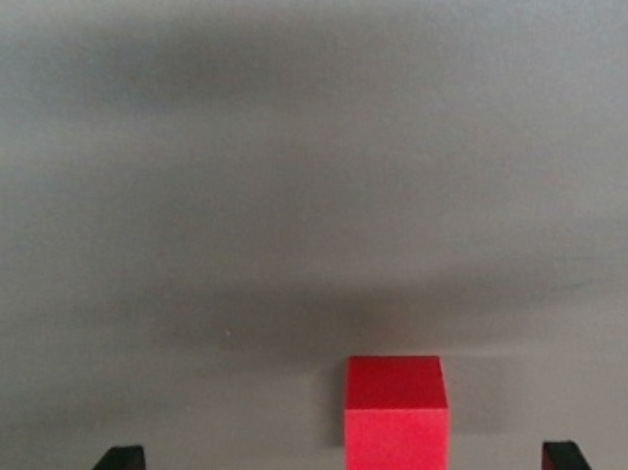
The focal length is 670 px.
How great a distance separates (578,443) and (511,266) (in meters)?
0.085

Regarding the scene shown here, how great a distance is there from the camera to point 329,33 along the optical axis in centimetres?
21.5

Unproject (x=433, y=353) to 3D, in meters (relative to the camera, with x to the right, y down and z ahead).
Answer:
(0.046, 0.045, 0.255)

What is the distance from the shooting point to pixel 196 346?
26.1 cm

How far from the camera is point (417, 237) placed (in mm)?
238

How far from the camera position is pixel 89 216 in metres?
0.245

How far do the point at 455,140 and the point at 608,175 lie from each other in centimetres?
5.6

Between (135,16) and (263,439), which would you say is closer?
(135,16)

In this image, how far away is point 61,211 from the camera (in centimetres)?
24.5

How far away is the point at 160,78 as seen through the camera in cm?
22.5

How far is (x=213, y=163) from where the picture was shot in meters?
0.234

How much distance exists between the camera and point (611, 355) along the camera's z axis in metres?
0.249

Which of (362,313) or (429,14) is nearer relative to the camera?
(429,14)

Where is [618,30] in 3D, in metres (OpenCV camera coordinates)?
(0.099, -0.067, 0.207)

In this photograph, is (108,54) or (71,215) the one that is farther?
(71,215)

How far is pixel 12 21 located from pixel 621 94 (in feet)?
0.658

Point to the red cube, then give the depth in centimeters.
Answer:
(397, 424), 22.9 centimeters

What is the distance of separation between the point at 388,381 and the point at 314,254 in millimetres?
53
